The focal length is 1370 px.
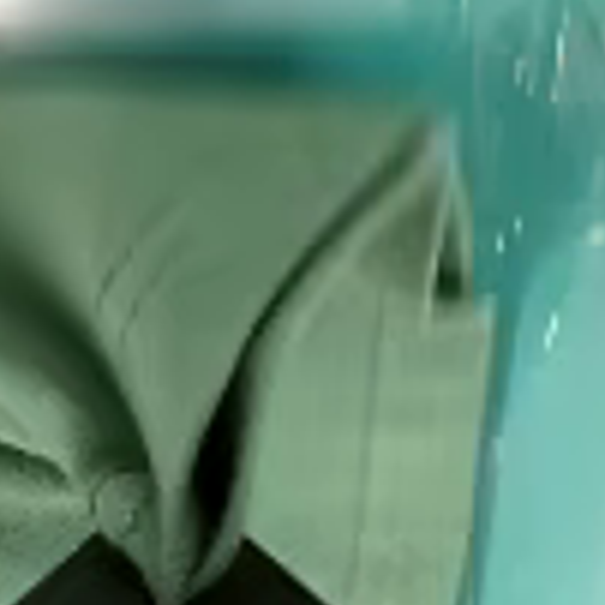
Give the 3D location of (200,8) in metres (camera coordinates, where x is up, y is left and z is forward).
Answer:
(0.054, 0.019, 0.253)

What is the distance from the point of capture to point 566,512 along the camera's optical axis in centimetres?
29.3

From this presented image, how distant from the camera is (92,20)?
253mm

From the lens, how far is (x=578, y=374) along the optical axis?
0.282m

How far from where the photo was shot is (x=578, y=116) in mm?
262

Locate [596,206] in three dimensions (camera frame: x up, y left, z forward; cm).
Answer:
(1.8, -5.4, 26.9)

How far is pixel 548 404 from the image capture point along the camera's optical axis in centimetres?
28.4

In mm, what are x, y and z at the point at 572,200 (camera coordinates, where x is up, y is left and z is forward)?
(19, -50, 268)

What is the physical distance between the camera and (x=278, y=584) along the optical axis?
138mm

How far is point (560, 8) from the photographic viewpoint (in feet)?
0.839

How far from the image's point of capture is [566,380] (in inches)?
11.11

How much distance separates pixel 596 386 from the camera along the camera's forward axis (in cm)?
28.3
